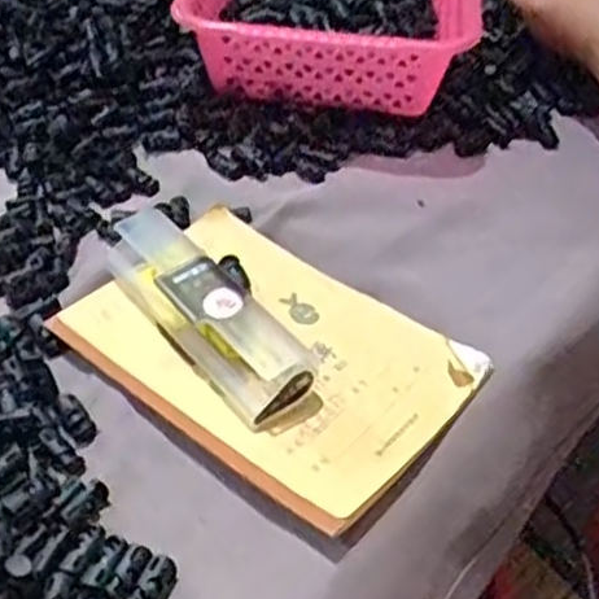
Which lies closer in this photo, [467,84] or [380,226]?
[380,226]

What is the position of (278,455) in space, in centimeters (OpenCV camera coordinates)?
(-1.1, 7.8, 43.1)

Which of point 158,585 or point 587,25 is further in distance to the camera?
point 587,25

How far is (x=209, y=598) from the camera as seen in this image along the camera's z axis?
0.39m

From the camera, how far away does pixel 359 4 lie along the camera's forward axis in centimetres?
66.0

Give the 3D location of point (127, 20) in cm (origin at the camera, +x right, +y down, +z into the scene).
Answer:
(-13.4, -21.8, 65.5)

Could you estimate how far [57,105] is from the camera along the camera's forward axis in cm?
62.2

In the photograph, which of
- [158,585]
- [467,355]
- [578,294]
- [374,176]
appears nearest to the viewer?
[158,585]

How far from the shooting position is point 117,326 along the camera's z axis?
0.49 meters

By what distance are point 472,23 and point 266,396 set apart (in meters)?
0.32

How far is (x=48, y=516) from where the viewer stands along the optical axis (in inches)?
15.47

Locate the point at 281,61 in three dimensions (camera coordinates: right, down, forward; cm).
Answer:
(-1.2, -16.7, 59.7)

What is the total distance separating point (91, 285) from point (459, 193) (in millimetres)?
254

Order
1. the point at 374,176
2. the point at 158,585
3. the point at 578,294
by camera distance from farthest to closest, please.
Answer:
1. the point at 374,176
2. the point at 578,294
3. the point at 158,585

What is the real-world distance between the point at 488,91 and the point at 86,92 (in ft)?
1.00

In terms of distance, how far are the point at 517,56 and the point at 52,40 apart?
0.38 meters

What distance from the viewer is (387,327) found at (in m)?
0.49

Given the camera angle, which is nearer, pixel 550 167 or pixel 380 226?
pixel 380 226

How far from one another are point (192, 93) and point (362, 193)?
15.8cm

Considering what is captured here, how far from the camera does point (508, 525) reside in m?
0.48

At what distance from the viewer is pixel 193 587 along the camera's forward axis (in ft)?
1.28

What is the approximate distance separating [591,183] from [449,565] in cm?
30.3

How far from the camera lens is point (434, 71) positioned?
23.23 inches
